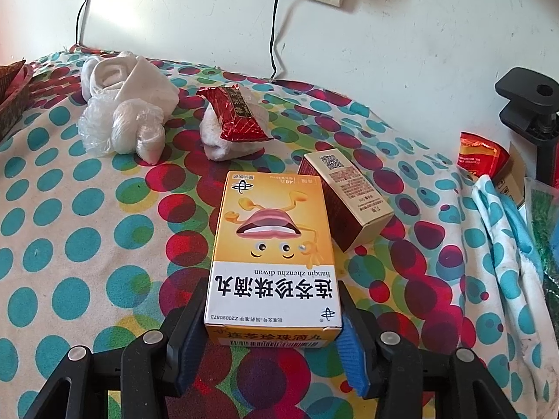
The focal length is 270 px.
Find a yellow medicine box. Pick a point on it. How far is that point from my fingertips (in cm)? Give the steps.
Where the fingertips would meet: pixel (273, 291), depth ≈ 12.9 cm
Yellow medicine box: pixel (272, 293), depth ≈ 9.8 cm
Ahead = object depth - fingertip depth = 9.8 - 12.9 = -3.1 cm
Right of the fingertips ≈ -0.1 cm
Down from the fingertips ≈ -0.9 cm
Straight-line distance = sqrt(ahead^2 + right^2 + down^2) = sqrt((-3.1)^2 + (-0.1)^2 + (-0.9)^2) = 3.2 cm
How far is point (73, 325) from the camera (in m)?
0.10
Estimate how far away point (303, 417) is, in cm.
9.4
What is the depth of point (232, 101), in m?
0.16
